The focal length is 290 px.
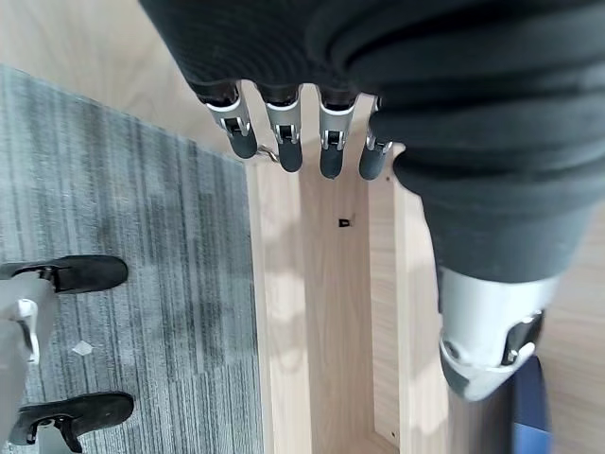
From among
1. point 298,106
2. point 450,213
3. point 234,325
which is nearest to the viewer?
point 450,213

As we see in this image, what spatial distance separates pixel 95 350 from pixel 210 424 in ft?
1.001

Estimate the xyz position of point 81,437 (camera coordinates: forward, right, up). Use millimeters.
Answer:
(544, -419, -357)

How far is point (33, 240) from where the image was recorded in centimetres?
49.7

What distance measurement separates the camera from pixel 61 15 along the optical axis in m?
0.303

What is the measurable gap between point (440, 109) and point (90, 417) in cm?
70.6

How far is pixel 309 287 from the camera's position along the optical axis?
741 millimetres

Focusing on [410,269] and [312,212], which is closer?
[410,269]

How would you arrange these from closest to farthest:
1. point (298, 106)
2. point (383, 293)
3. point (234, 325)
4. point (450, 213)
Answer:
point (450, 213), point (298, 106), point (234, 325), point (383, 293)

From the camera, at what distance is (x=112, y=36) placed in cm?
32.3

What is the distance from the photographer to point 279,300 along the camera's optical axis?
27.47 inches

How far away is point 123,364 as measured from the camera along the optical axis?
579mm

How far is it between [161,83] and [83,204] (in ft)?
0.927

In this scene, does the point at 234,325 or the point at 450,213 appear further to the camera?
the point at 234,325

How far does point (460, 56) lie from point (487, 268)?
0.045 meters

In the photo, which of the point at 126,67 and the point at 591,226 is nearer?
the point at 126,67

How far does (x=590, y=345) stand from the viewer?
492 mm

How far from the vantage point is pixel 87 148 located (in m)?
0.533

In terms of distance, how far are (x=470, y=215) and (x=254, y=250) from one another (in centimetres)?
66.5

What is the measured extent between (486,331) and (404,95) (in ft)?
0.205

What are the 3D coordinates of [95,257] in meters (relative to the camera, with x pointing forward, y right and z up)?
(0.536, -0.383, -0.025)

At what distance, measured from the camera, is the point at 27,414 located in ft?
1.582

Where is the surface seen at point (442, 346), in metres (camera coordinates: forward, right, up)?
(0.090, 0.040, -0.031)
